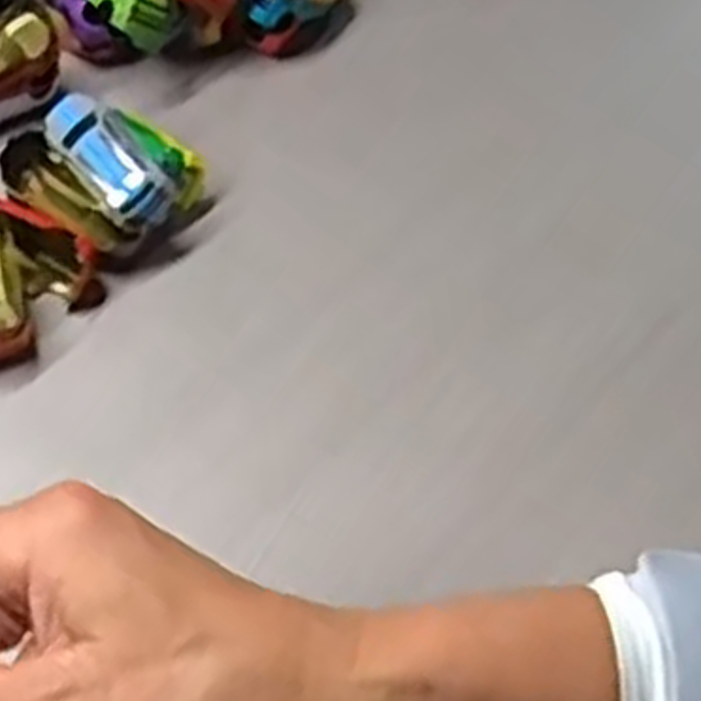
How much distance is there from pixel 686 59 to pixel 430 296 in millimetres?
211

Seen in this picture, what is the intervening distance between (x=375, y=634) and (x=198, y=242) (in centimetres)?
25.4

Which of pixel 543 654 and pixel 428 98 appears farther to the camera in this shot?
pixel 428 98

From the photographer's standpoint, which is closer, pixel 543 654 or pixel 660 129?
pixel 543 654

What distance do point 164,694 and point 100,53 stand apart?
1.220ft

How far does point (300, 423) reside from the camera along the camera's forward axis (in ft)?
1.660

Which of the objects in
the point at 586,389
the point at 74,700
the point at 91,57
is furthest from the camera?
the point at 91,57

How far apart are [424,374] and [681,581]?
179mm

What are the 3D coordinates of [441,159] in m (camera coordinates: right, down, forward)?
(0.042, -0.089, 0.628)

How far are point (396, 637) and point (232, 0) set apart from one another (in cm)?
34.6

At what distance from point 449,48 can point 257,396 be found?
0.244 metres

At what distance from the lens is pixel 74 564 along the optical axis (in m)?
0.337

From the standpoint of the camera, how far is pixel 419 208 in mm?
606

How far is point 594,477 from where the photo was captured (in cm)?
50.6

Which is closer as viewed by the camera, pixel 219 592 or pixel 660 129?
pixel 219 592

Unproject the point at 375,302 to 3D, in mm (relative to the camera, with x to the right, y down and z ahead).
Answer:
(11, -20, 559)

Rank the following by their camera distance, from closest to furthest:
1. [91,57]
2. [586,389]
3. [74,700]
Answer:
1. [74,700]
2. [586,389]
3. [91,57]

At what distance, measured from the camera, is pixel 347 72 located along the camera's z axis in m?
0.647

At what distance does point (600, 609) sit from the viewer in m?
0.369

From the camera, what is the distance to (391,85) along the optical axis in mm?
649

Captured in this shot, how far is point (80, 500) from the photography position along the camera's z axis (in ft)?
1.139

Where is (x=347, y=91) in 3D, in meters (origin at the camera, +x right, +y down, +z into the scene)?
(-0.001, -0.123, 0.641)

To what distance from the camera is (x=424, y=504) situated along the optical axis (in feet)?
1.610
